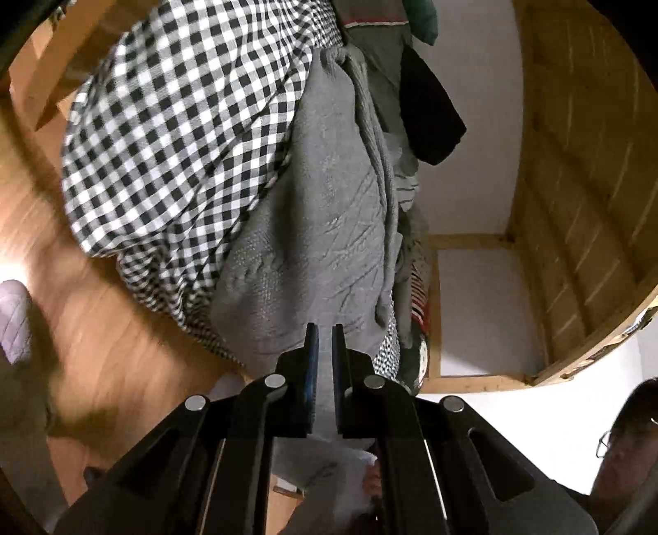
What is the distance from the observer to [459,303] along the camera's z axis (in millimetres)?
1490

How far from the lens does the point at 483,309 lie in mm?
1415

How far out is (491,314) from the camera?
4.521 ft

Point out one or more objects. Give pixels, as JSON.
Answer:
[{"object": "grey knit sweater", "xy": [312, 230]}, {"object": "black-and-white checked cover", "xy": [177, 123]}]

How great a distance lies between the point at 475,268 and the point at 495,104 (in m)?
1.127

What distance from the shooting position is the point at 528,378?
3.477ft

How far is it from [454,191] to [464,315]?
82.4 centimetres

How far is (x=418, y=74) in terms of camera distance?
450mm

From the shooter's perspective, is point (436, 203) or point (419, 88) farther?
point (436, 203)

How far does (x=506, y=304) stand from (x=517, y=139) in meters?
1.081

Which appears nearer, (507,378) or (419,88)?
(419,88)

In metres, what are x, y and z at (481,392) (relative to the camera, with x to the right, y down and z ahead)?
(0.899, 0.685, 1.150)

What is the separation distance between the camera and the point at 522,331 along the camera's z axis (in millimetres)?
1241

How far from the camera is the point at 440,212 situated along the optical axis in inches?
66.17

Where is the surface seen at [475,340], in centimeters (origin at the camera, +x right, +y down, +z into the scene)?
(91.5, 40.5, 132.7)

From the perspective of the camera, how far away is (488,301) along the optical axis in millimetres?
1433

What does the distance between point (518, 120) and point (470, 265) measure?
42.39 inches

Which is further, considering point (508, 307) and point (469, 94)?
point (508, 307)
